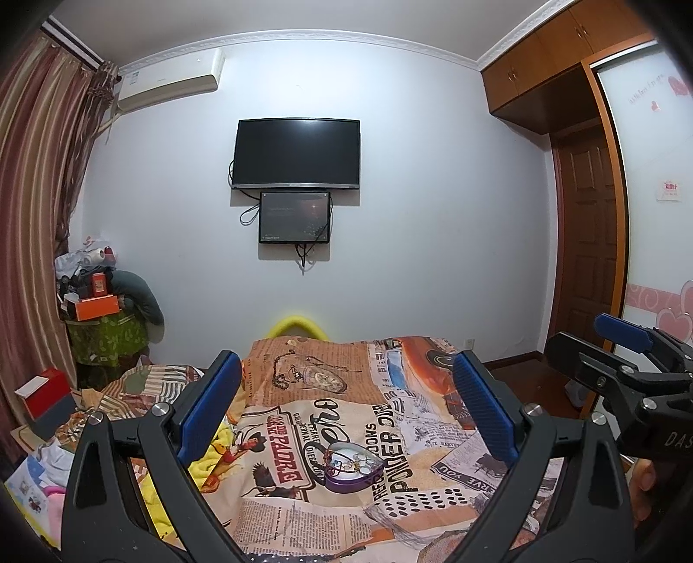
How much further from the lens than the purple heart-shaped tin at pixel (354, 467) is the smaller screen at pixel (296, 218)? 106 centimetres
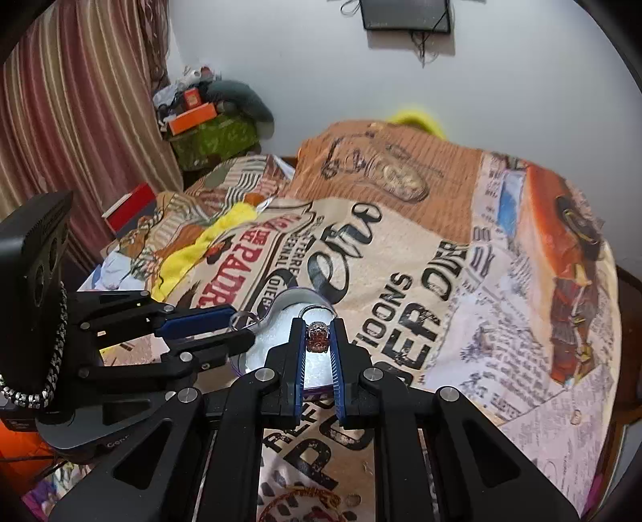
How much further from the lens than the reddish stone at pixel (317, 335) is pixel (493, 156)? 35 centimetres
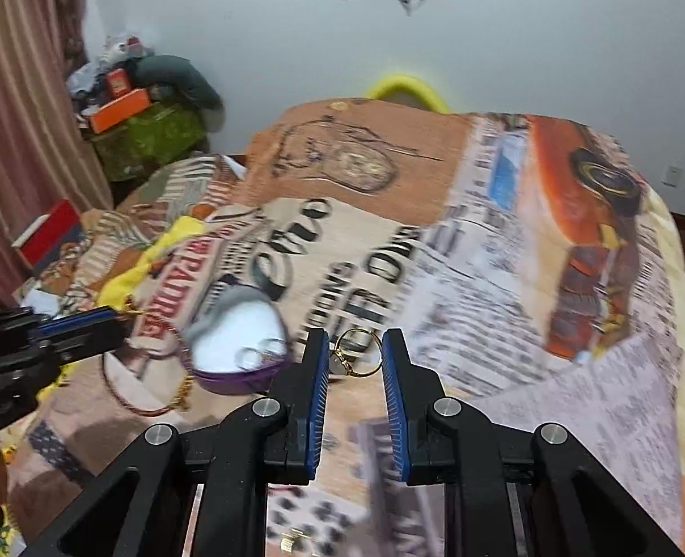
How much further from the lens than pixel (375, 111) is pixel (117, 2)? 51 centimetres
